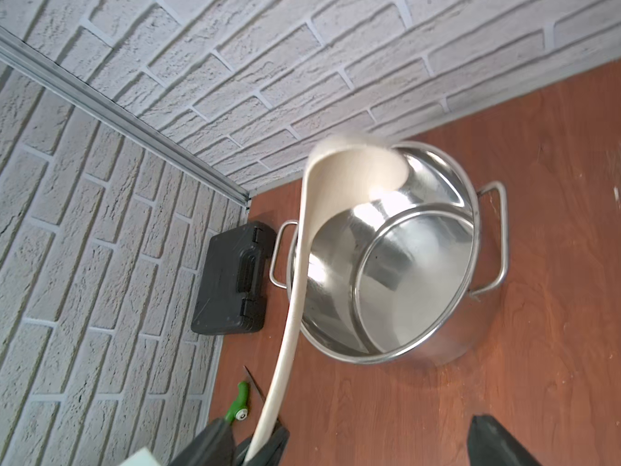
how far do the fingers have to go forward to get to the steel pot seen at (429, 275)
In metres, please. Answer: 0.37m forward.
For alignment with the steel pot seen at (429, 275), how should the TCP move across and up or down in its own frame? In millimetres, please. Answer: Shift 116mm right and 151mm down.
